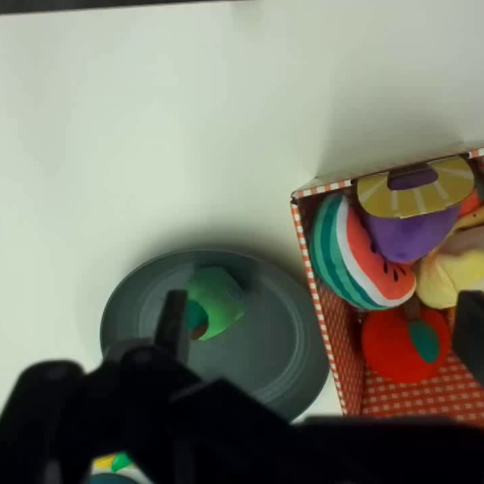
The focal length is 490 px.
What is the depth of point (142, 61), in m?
0.46
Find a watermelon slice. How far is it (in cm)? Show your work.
Position in the image: (372, 281)
Opposite edges: (327, 285), (373, 243)
Apparent size = sqrt((373 - 327)^2 + (285 - 243)^2) = 62 px
Real size ≈ 4.9 cm
Depth = focal length * real size / apparent size = 490 * 4.9 / 62 = 38.7 cm
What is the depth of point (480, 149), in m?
0.35
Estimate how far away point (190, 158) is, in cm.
49.0
